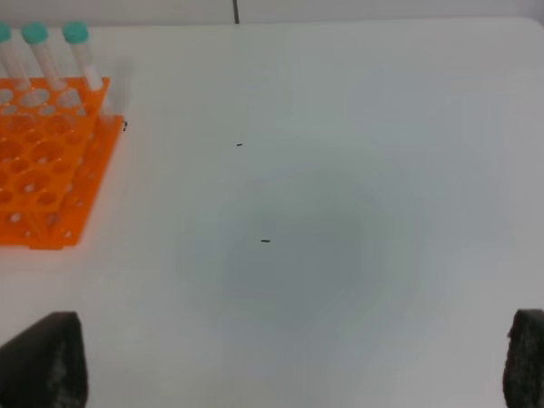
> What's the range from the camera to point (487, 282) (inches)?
Approximately 17.1 in.
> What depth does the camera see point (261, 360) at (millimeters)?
That's 398 mm.
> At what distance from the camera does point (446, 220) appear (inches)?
It's 18.8 in away.
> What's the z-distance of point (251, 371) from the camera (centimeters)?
About 39.3 cm from the camera.
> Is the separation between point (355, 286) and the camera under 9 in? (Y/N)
N
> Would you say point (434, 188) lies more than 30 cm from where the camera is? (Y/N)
Y
